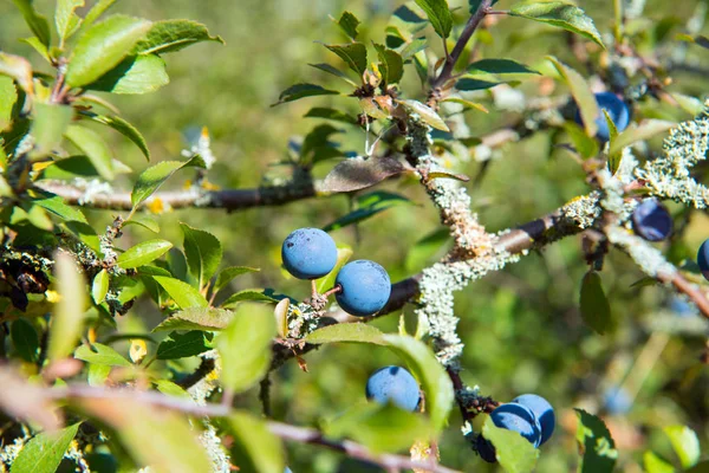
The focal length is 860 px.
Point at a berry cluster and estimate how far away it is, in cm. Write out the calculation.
Position in the image: (349, 280)
Opposite edges: (286, 239), (385, 303)
Size in the image = √((385 - 286)² + (303 - 239)²) = 118 px
Real size ≈ 2.8 cm
Depth = focal length · real size / size in the image = 860 · 2.8 / 118 = 20.4 cm
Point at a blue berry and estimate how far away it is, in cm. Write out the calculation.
Position in the image: (309, 253)
Opposite edges: (281, 252), (336, 256)
Size in the image = √((336 - 281)² + (256 - 252)²) = 55 px
Real size ≈ 1.3 cm
Depth = focal length · real size / size in the image = 860 · 1.3 / 55 = 20.3 cm
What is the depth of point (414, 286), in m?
0.23
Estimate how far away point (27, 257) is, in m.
0.21
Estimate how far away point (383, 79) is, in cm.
21.8
